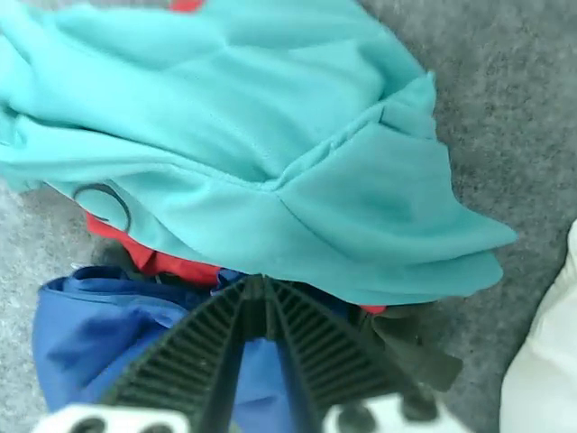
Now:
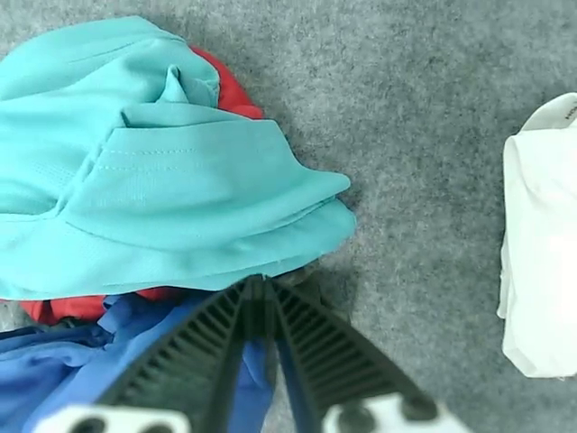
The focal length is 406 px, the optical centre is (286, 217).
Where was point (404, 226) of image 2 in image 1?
[521, 290]
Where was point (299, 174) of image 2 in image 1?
[459, 211]
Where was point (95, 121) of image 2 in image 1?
[320, 99]
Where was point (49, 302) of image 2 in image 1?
[157, 254]
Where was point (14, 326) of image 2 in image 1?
[91, 258]
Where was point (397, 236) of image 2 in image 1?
[510, 297]
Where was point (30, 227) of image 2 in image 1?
[240, 193]
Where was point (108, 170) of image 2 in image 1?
[342, 162]
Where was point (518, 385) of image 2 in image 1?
out of view
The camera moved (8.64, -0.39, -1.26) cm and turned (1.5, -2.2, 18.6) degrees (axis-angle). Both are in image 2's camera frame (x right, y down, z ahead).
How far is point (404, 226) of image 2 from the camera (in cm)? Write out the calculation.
Same point in image 1: (521, 290)
Lens distortion: small
With the camera's turn undone = (521, 290) rotated by (-1.5, 2.2, -18.6) degrees = (556, 219)
Parallax in x = 556 − 404 = 152 px
Pixels from centre = 556 − 286 = 270 px
Depth = (focal length × move right − pixels from centre × move ahead) ÷ parallax = (406 × 8.64 − 270 × (-1.26)) ÷ 152 = (3507.84 − (-340.2)) ÷ 152 = 3848.04 ÷ 152 = 25.3 cm
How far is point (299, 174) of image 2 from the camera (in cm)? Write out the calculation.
Same point in image 1: (459, 211)
Lens distortion: small
With the camera's turn undone = (459, 211) rotated by (-1.5, 2.2, -18.6) degrees = (468, 163)
Parallax in x = 468 − 299 = 169 px
Pixels from centre = 468 − 286 = 182 px
Depth = (focal length × move right − pixels from centre × move ahead) ÷ parallax = (406 × 8.64 − 182 × (-1.26)) ÷ 169 = (3507.84 − (-229.32)) ÷ 169 = 3737.16 ÷ 169 = 22.1 cm
